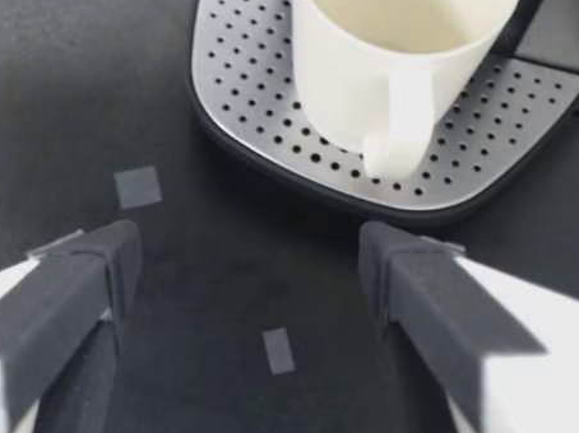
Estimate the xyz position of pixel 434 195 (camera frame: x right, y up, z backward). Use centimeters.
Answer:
(6.1, 0.9, -34.7)

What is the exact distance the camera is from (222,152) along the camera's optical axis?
38.7 centimetres

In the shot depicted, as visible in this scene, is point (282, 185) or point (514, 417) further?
point (282, 185)

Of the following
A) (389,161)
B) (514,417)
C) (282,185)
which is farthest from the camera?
(282,185)

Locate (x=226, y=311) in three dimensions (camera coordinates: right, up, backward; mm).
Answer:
(-28, -42, -354)

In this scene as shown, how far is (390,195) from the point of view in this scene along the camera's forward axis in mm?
347

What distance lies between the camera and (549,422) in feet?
0.202

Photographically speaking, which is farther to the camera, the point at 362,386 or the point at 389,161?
the point at 362,386

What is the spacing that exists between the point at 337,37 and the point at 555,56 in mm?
142

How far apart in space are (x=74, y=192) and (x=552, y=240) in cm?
22.1

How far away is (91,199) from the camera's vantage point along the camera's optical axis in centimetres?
37.1

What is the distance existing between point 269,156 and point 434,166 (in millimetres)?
71

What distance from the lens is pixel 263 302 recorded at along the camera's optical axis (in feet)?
1.171

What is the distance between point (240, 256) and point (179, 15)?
13.7 cm

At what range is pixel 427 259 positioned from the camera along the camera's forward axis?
10.0 centimetres

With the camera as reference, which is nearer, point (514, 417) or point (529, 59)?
point (514, 417)

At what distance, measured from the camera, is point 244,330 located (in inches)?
13.82

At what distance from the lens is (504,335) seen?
74mm

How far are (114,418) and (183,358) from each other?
0.038 metres

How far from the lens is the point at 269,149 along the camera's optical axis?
0.352 metres

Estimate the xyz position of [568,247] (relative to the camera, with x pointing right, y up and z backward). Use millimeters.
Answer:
(127, -14, -378)

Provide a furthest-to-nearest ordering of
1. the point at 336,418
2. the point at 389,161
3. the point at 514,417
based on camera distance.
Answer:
the point at 336,418 → the point at 389,161 → the point at 514,417

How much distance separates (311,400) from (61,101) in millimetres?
187
